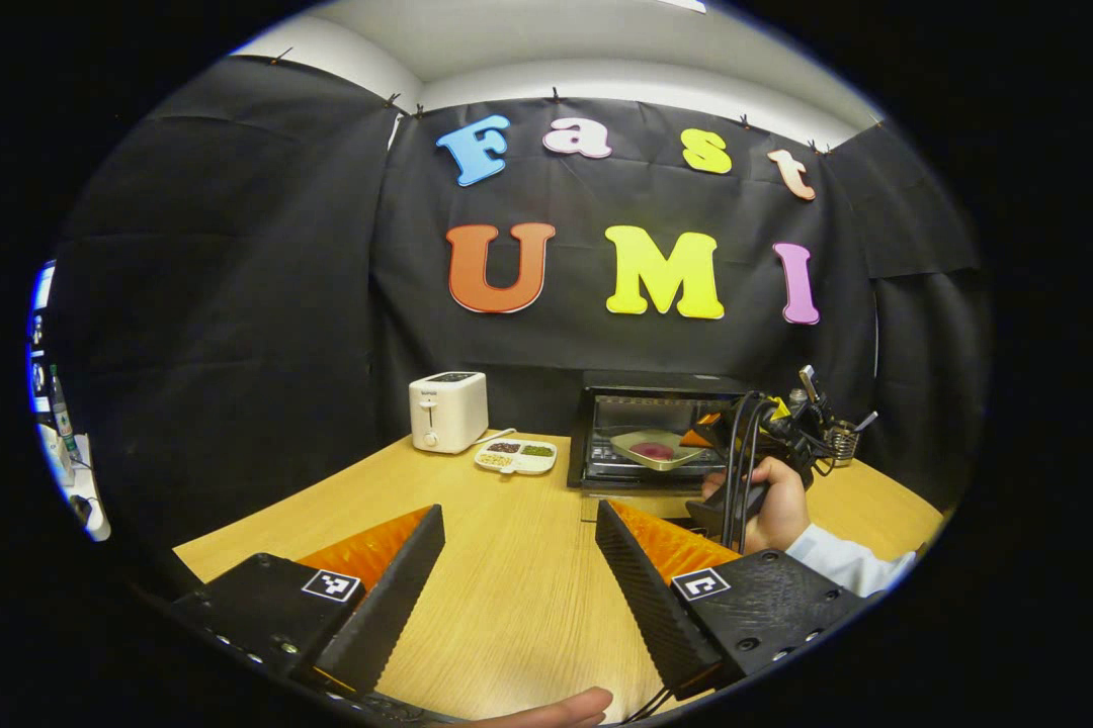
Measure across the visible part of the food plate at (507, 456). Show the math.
True size ≈ 14.8 cm
Edge pixels: (476, 453), (555, 460)
Apparent size = √((555 − 476)² + (460 − 453)²) = 79 px
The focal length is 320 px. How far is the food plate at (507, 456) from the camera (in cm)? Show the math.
Depth = focal length × true size / apparent size = 320 × 14.8 / 79 = 59.9 cm
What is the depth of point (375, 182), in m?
0.73
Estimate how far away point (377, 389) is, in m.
0.89
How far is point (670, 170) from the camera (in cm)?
73.6
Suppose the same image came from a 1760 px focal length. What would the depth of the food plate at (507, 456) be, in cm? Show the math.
Depth = focal length × true size / apparent size = 1760 × 14.8 / 79 = 329.7 cm
